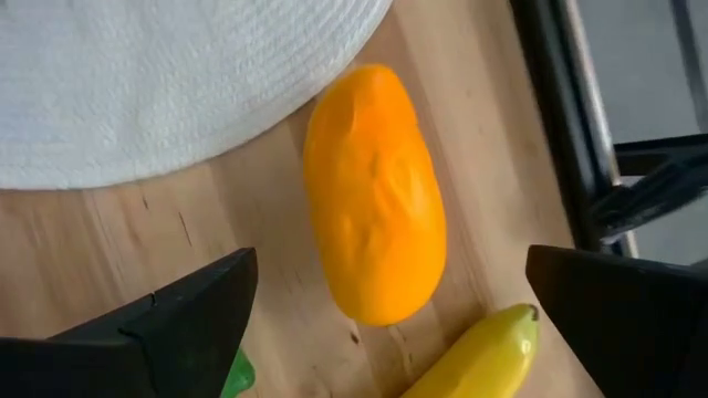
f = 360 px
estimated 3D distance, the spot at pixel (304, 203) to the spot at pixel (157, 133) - 3 in
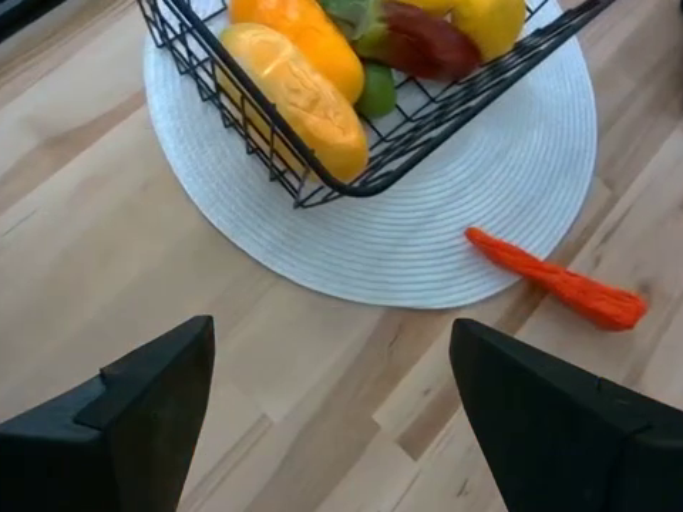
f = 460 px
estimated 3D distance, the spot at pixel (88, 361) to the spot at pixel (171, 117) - 7 in
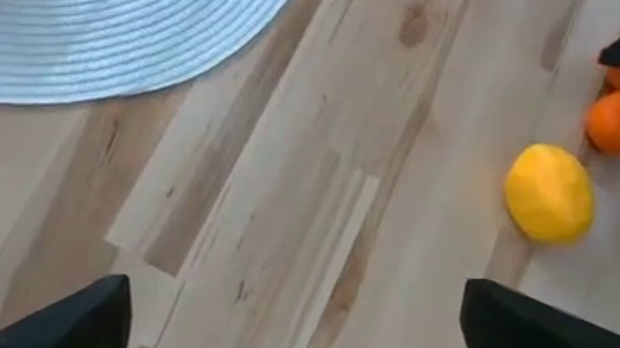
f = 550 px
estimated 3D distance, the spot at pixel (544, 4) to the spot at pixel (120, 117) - 13 in
